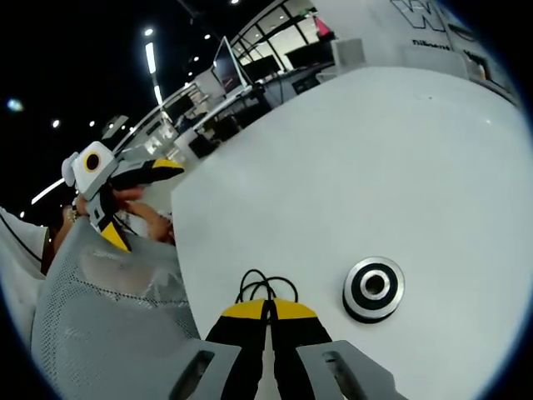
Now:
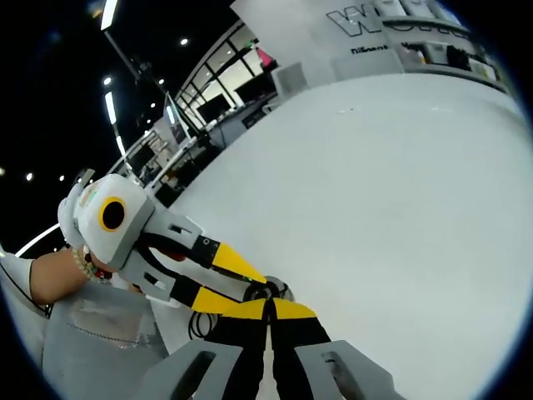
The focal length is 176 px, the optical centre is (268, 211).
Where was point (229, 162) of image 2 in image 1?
[289, 117]
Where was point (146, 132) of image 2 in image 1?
[186, 84]
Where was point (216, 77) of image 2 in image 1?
[267, 39]
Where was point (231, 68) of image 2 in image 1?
[284, 33]
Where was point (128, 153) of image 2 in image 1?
[165, 103]
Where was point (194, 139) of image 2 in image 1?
[249, 88]
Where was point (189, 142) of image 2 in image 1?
[243, 90]
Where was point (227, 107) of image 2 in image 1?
[277, 69]
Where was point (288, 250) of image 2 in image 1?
[386, 228]
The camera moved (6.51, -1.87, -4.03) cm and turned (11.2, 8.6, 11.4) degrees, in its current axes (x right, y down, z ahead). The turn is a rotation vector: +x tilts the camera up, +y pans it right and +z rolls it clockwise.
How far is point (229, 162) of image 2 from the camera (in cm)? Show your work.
In image 1: (289, 117)
Lens distortion: too large to triangulate
Depth ≈ 51.0 cm
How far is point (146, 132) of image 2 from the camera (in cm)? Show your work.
In image 1: (186, 84)
Lens distortion: too large to triangulate
Depth ≈ 372.1 cm
